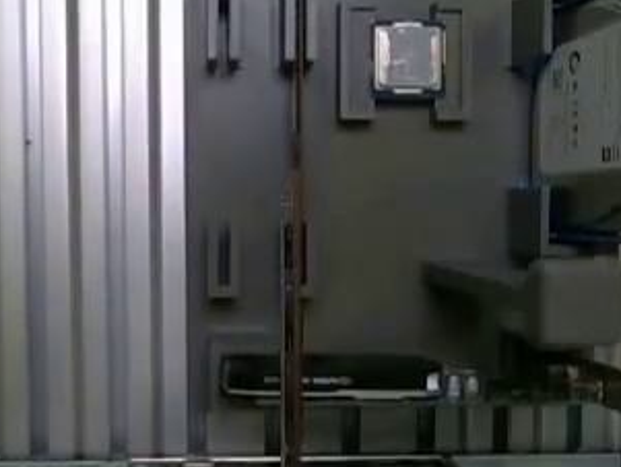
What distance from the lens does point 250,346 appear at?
0.394 metres

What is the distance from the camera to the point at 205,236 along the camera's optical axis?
39.3cm

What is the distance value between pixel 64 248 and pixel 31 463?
0.344 feet

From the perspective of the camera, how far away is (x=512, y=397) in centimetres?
34.4

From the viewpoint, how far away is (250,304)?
1.305 feet

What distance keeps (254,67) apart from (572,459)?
25.7cm

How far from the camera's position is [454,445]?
16.76 inches

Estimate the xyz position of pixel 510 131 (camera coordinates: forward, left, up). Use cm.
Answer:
(41.6, -9.8, 5.0)

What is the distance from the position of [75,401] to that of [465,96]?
24.1 cm

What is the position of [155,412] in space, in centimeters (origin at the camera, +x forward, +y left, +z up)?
(39.9, 7.7, -8.9)

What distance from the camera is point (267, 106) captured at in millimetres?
396

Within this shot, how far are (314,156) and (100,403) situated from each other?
6.35 inches

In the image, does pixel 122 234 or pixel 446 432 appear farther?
pixel 446 432

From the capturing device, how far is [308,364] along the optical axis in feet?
1.111

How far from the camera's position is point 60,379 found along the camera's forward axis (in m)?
0.391

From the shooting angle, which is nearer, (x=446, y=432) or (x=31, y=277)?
(x=31, y=277)

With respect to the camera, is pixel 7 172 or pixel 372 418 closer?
pixel 7 172

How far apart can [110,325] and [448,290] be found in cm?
16.9

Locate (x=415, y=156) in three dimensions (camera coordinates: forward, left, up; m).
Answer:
(0.409, -0.051, 0.038)

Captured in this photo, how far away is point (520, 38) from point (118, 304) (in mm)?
232

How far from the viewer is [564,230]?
1.261 ft
